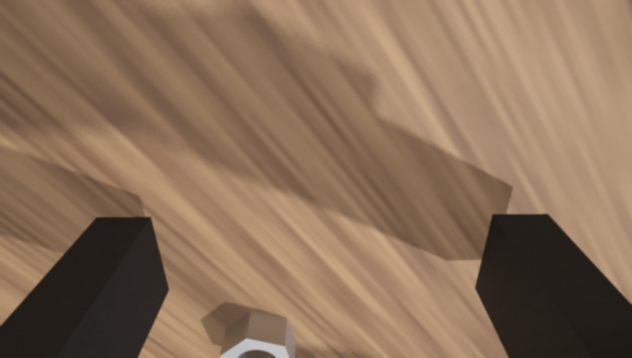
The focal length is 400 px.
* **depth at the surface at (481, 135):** 9.2 centimetres
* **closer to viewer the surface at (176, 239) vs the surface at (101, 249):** the surface at (101, 249)
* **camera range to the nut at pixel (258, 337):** 11.1 centimetres
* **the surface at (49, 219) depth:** 10.1 centimetres
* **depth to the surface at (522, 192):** 9.9 centimetres
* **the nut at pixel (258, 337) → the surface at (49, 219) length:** 6.3 centimetres
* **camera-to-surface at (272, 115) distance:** 8.9 centimetres
